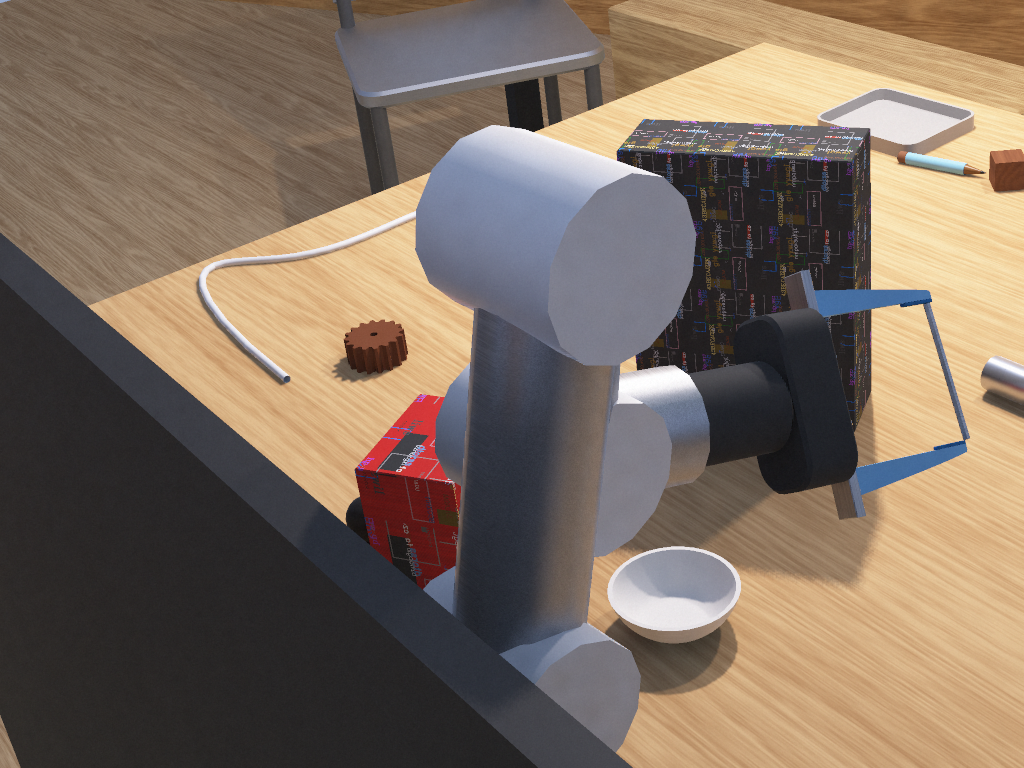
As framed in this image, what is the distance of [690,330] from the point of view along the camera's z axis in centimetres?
114.6

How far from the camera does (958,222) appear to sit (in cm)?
140.1

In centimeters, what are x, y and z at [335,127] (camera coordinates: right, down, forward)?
(-43.2, -62.8, 381.7)

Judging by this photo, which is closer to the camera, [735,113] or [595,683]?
[595,683]

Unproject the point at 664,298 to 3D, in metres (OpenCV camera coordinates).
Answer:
(0.060, -0.034, 0.614)

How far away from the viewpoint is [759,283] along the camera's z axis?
3.616 feet

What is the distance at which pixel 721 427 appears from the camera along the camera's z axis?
75.3 centimetres

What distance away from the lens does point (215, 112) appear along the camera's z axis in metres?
4.014

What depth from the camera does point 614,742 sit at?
27.26 inches

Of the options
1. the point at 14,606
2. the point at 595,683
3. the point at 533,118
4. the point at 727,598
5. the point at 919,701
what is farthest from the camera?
the point at 533,118

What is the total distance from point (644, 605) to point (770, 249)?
27.0cm

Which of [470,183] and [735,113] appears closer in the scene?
[470,183]

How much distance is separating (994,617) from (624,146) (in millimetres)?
404

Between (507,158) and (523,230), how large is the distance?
4.0 centimetres

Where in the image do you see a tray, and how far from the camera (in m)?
[901,120], 1.605 m

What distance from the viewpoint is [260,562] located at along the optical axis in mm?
595

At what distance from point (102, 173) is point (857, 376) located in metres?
2.939

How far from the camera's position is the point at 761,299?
1.108 meters
